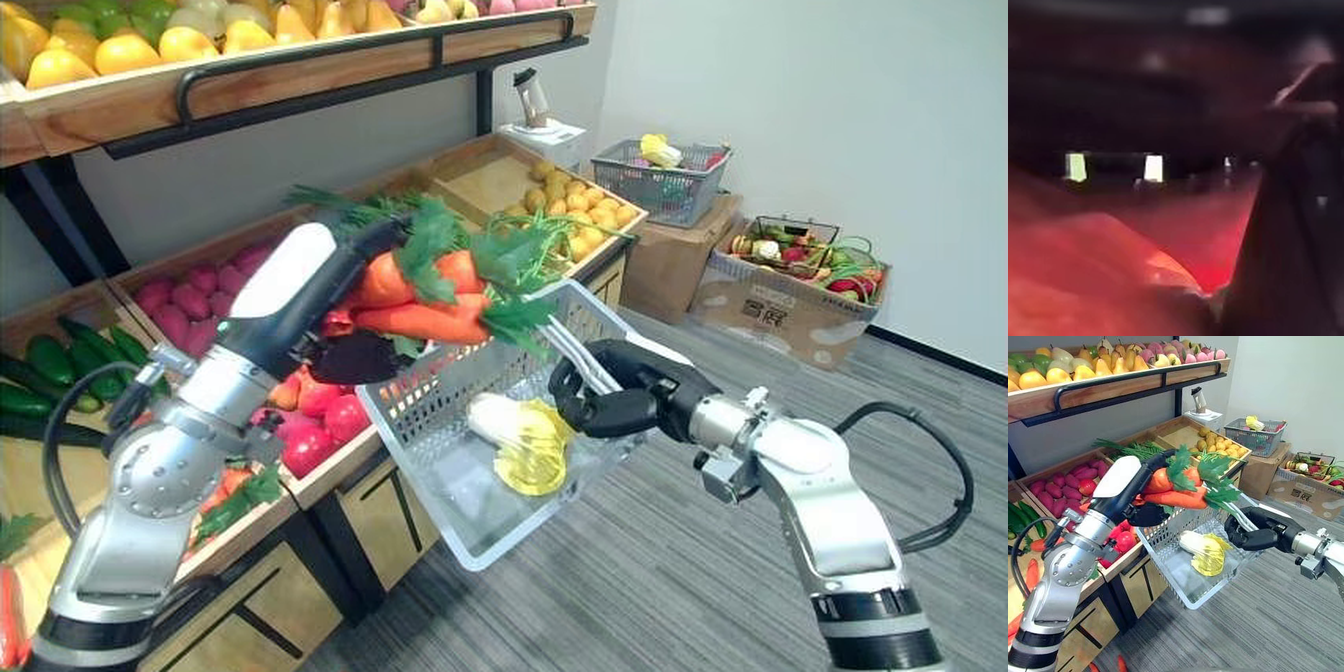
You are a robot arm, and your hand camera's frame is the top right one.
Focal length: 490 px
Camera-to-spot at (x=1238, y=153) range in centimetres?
7.2
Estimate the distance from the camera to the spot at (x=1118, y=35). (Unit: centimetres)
5.1
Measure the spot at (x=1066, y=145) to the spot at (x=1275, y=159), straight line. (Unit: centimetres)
3.1
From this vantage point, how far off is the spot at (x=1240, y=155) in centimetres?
7.2
